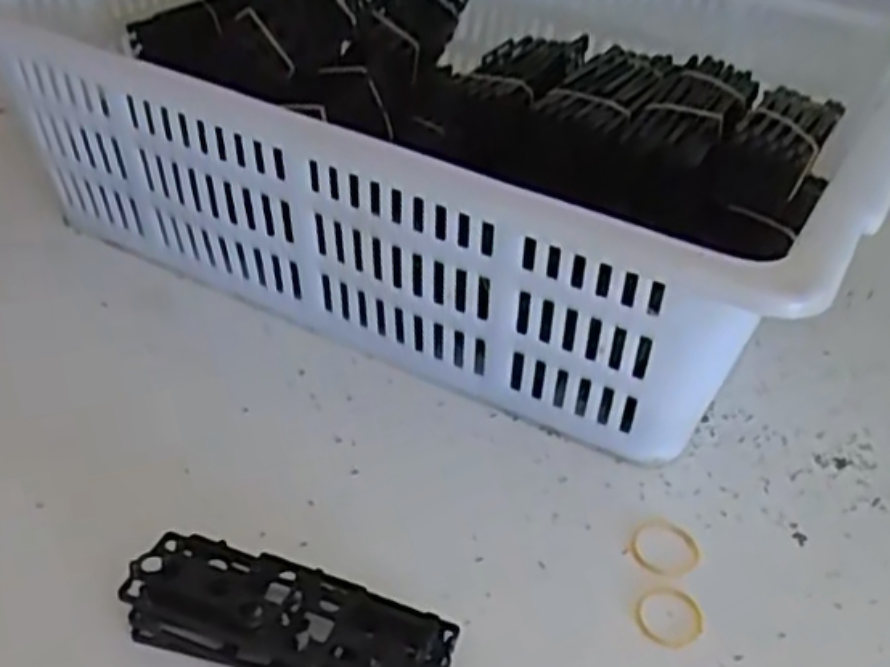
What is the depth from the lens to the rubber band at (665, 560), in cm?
44.1
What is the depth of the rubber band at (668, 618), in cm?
41.3
